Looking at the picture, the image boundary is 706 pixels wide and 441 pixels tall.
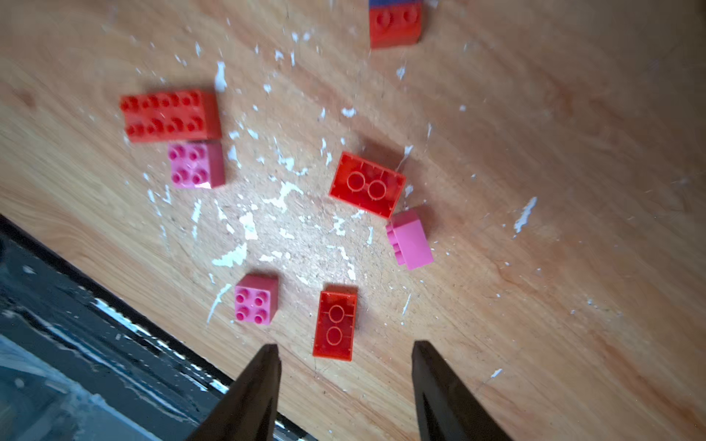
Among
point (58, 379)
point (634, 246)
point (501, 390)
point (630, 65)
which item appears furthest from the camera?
point (58, 379)

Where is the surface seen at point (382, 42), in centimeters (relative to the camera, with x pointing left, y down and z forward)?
(-2.4, -10.6, 16.3)

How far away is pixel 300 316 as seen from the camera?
0.234 meters

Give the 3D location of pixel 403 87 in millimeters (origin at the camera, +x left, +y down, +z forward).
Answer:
(-42, -87, 180)

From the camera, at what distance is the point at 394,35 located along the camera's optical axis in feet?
0.513

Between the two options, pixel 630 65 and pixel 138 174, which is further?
pixel 138 174

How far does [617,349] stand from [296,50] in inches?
13.77

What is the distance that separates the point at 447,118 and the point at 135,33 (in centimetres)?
24.5

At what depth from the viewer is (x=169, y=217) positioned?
0.224 metres

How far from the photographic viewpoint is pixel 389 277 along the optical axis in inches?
8.50

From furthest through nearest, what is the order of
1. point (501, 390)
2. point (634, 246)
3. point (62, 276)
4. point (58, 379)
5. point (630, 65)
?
point (58, 379) > point (62, 276) > point (501, 390) > point (634, 246) > point (630, 65)

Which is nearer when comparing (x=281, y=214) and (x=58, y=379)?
(x=281, y=214)

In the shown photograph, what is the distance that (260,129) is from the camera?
7.76 inches

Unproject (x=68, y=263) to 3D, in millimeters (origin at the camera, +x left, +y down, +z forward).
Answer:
(283, 47, 252)

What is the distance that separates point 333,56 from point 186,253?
205mm

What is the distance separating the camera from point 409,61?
6.94 inches

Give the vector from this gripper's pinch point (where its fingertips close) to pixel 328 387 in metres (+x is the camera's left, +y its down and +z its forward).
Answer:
(0.018, 0.113, 0.156)

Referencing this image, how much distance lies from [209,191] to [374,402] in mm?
248

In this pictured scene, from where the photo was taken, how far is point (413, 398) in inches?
9.59

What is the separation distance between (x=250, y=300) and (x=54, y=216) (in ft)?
0.689

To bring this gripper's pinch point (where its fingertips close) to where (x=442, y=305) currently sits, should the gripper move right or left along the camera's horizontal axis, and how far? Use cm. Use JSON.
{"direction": "right", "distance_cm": 8.5}

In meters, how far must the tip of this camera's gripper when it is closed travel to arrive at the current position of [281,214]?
0.139

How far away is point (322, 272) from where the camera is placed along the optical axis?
0.221 metres

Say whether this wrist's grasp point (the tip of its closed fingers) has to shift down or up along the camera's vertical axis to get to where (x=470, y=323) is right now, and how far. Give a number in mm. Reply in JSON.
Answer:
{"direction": "down", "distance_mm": 39}

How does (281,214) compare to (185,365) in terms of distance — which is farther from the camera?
(185,365)

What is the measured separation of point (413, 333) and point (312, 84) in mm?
215

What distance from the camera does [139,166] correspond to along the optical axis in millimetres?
215
